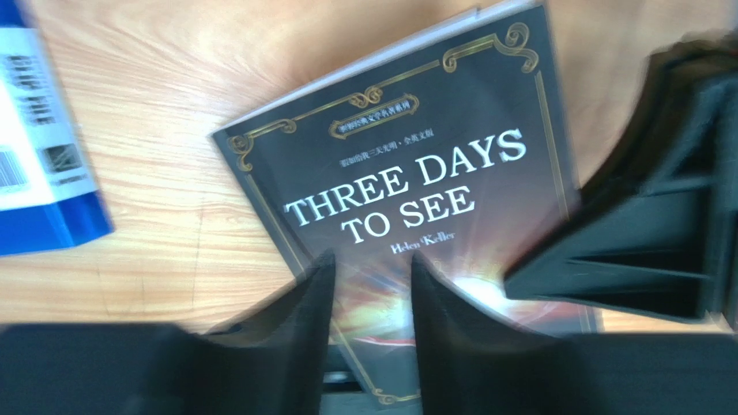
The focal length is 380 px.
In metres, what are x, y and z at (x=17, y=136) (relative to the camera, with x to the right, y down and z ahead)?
(-0.149, -0.031, 0.155)

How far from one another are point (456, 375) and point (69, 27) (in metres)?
0.200

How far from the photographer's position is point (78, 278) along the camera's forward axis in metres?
0.192

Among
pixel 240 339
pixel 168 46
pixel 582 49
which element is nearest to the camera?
pixel 240 339

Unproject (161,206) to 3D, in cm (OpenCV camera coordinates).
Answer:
(-10.8, -0.2, 18.9)

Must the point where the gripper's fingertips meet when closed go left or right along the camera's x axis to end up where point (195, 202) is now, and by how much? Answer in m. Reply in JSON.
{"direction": "left", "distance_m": 0.091}

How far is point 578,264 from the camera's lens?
16.7cm

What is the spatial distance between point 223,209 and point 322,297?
11.2 cm

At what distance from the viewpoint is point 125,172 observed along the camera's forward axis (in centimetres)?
18.0

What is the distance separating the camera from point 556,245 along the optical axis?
0.165 metres

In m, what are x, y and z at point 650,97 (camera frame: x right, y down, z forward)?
(0.107, -0.044, 0.144)

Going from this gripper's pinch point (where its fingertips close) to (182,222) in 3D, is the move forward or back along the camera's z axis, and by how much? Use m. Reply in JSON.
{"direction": "forward", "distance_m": 0.045}

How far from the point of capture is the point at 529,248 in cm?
17.6

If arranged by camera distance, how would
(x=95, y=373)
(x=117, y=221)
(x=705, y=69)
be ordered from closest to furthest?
(x=95, y=373)
(x=705, y=69)
(x=117, y=221)

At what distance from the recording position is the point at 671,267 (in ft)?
0.482

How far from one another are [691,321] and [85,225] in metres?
0.271

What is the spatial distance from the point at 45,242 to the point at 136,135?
0.211 ft

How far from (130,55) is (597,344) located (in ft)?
0.657

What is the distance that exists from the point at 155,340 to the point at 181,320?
207 mm

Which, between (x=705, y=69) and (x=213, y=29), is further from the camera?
(x=213, y=29)

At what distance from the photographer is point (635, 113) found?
6.12 inches

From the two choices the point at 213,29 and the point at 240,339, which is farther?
the point at 213,29

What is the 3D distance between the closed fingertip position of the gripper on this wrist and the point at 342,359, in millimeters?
128

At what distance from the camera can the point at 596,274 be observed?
0.547 feet

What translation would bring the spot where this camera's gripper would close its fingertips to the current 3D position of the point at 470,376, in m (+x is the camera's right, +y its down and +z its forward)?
(0.015, 0.006, -0.093)

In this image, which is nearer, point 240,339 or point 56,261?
point 240,339

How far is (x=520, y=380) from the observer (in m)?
0.045
